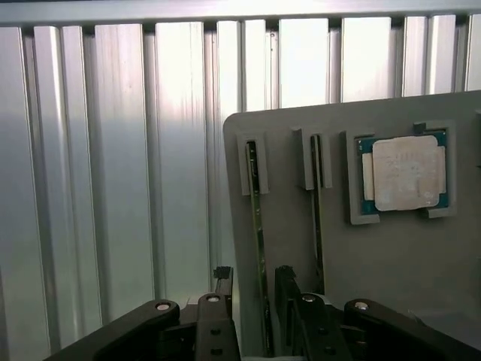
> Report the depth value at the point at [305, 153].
Around 7 inches.
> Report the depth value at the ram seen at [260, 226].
Around 7 inches.
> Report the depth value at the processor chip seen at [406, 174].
Around 7 inches.
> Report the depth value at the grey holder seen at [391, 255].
Around 8 inches.
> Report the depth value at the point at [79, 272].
Around 8 inches.
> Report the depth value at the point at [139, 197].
Around 8 inches.
